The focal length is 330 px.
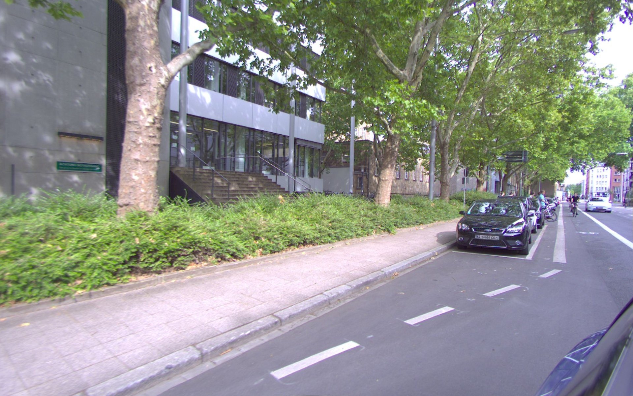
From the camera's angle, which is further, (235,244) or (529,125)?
(529,125)

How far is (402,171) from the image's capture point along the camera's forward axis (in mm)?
51031

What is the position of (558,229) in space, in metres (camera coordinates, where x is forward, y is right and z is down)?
(14.85, 11.17, 1.52)

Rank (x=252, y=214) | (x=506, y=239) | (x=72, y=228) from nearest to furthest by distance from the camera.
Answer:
1. (x=72, y=228)
2. (x=252, y=214)
3. (x=506, y=239)

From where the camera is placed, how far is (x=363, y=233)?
9.59m

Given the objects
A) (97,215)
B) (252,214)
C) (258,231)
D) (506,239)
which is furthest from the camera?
(506,239)

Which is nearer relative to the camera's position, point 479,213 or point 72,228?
point 72,228

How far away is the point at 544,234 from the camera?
41.6 ft

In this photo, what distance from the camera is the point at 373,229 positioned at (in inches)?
400

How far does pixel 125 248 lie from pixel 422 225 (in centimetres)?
1147

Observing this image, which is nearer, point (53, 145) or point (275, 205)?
point (275, 205)

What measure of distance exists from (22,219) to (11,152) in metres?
6.95

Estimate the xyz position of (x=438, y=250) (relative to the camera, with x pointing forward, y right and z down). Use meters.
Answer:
(8.70, 3.37, 1.43)

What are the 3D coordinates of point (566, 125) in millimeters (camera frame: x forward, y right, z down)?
(23681, 18377, -4791)

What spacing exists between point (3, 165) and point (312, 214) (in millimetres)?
8839

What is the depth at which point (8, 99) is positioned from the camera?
9315 mm

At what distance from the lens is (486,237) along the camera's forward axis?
8879mm

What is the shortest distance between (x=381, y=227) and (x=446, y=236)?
7.45 ft

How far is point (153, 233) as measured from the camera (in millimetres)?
4916

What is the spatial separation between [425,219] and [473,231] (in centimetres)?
552

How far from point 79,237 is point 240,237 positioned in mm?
2811

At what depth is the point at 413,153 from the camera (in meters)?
43.4

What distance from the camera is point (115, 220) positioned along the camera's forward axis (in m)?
4.91
